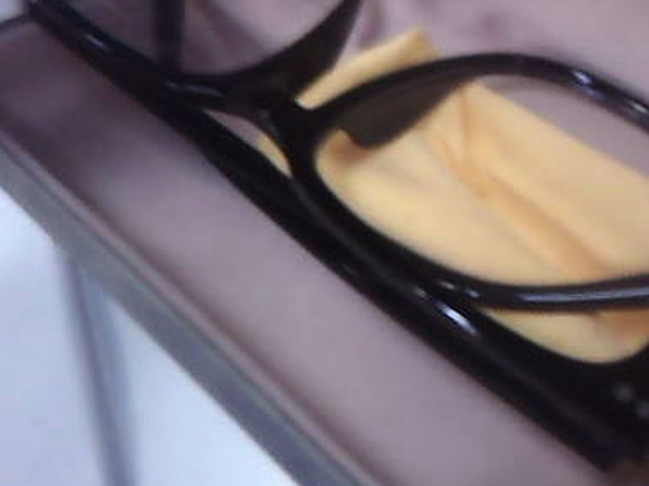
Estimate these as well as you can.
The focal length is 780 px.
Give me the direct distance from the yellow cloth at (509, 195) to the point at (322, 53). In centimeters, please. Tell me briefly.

Close to 4.1 centimeters.

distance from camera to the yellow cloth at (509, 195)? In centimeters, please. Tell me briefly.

The depth is 12.4 centimeters.

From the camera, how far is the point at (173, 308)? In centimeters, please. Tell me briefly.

Maybe 11.9 centimeters.

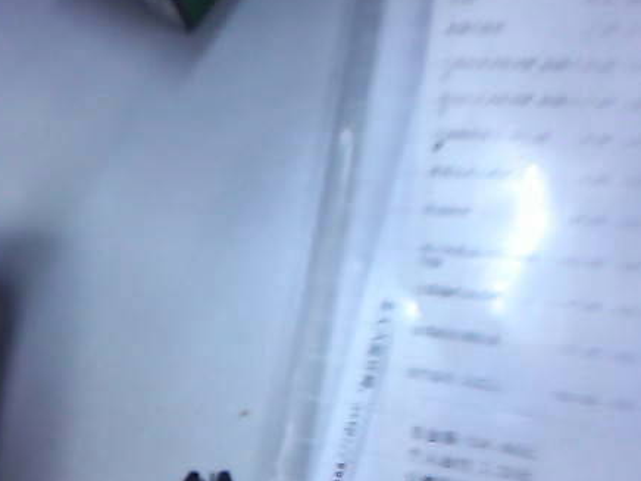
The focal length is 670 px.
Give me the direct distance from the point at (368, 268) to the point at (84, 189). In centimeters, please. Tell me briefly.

Close to 9.1 centimeters.

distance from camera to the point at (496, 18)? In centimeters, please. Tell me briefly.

The depth is 18.5 centimeters.

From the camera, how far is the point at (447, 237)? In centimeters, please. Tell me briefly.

Maybe 17.2 centimeters.

